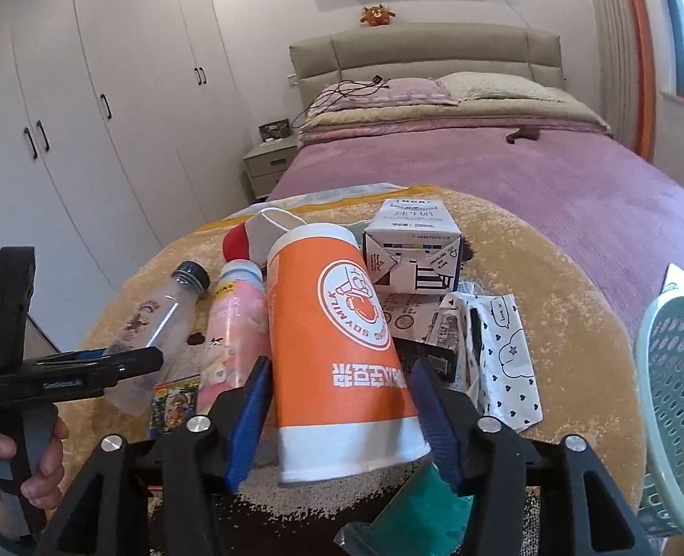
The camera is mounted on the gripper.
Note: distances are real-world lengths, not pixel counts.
The spot at [557, 267] and the spot at [347, 265] are 0.195 meters apart.
The spot at [337, 174] and the spot at [242, 462] are 1.043 meters apart.
The spot at [576, 220] and the spot at [467, 480] are 0.764 meters apart.
The spot at [242, 462] is at a depth of 0.071 meters.
The camera sees the spot at [467, 480] at a depth of 0.058 meters.
The spot at [293, 205] has a depth from the camera of 0.413 meters.
From the lens, the spot at [337, 174] is about 1.030 meters away.
